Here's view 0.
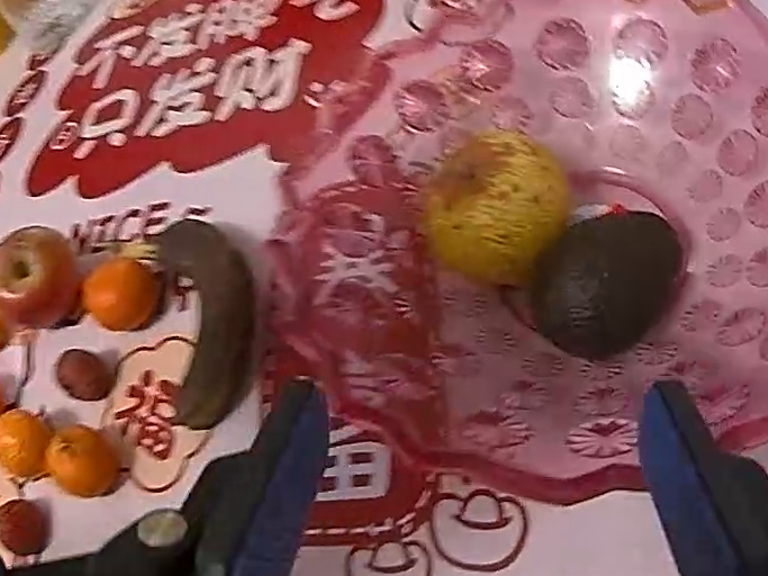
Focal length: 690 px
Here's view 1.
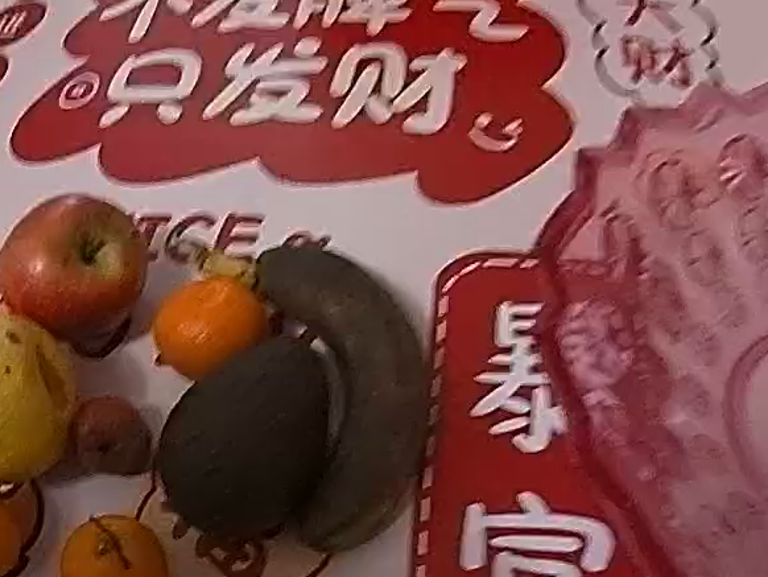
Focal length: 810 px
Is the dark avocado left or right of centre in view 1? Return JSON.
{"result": "left"}
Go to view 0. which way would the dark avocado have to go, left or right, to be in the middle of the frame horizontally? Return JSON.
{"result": "left"}
